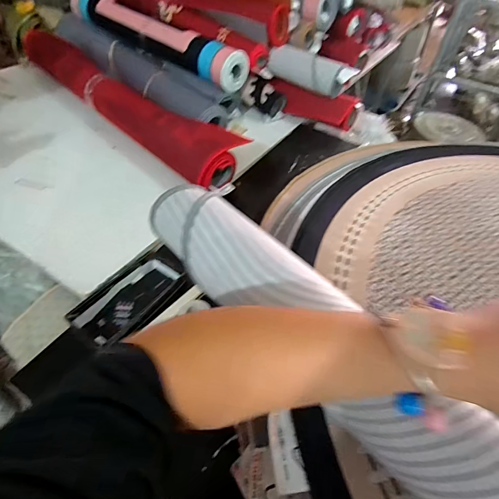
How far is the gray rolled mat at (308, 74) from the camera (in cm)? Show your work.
Edges: (269, 54), (348, 82)
Physical size ≈ 30.0 cm
Size in pixels = √((348 - 269)² + (82 - 54)²) = 84 px
Focal length ≈ 340 px
Depth = focal length · physical size / size in pixels = 340 · 30.0 / 84 = 121.4 cm
